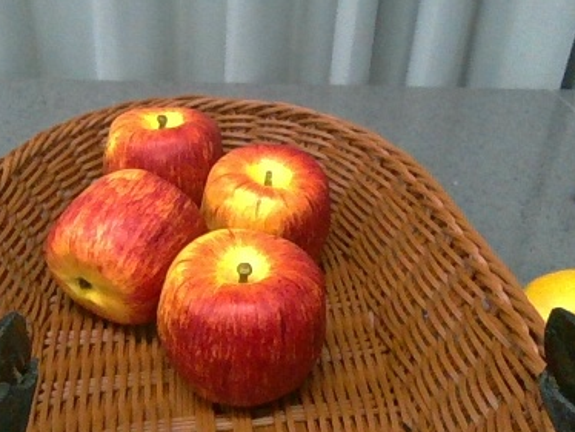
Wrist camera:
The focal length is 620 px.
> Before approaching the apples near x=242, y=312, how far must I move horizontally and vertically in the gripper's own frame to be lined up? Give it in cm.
0.2cm to the left, then 8.5cm down.
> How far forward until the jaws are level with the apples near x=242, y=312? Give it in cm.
Roughly 9.4cm.
